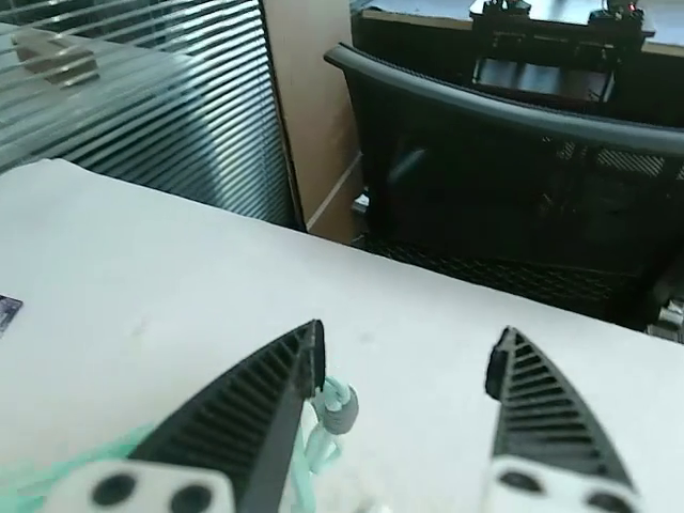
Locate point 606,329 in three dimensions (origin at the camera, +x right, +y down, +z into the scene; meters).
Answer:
(0.257, 0.074, 0.490)

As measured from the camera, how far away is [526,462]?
0.08 m

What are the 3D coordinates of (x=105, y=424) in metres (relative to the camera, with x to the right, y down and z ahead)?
(-0.203, 0.138, 0.396)

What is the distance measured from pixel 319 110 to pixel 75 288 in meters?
0.87

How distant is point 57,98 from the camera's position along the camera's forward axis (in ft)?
2.42

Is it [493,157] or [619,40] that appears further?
[619,40]

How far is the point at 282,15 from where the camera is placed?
3.418 feet

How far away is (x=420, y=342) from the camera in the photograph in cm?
47.1

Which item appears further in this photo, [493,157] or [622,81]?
[622,81]

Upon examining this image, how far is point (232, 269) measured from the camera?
541mm

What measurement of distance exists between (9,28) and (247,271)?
485 millimetres

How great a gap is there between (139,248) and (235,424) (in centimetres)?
52.4

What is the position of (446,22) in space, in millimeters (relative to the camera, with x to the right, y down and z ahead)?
(264, -661, 1367)

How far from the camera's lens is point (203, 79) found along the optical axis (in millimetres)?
1002

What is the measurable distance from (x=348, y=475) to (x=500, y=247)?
0.40 metres

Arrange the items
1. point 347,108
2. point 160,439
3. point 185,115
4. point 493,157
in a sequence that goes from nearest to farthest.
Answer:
point 160,439 < point 493,157 < point 185,115 < point 347,108

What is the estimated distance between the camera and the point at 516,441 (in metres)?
0.09

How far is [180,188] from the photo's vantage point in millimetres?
1016

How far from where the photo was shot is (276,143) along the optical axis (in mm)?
1289

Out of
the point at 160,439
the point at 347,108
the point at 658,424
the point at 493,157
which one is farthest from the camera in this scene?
the point at 347,108

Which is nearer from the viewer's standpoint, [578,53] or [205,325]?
[205,325]

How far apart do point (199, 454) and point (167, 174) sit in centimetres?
98.2

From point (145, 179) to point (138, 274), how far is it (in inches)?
18.27
